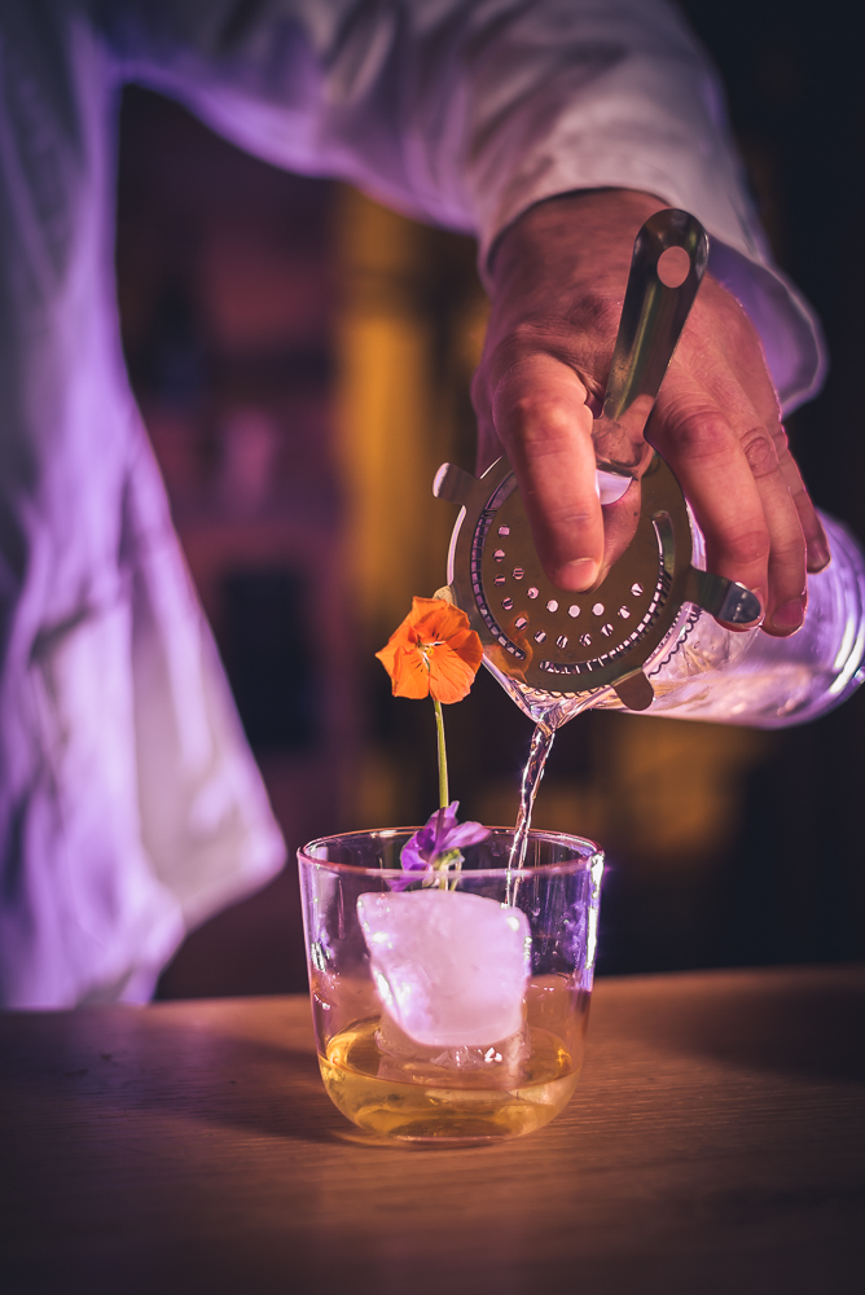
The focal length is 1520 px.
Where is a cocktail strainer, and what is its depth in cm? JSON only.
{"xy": [655, 548], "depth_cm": 44.1}
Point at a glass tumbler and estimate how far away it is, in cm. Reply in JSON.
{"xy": [451, 983], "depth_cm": 41.4}
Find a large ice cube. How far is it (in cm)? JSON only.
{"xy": [448, 964], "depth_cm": 41.4}
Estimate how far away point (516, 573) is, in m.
0.460
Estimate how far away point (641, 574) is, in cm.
44.2
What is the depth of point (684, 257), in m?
0.428
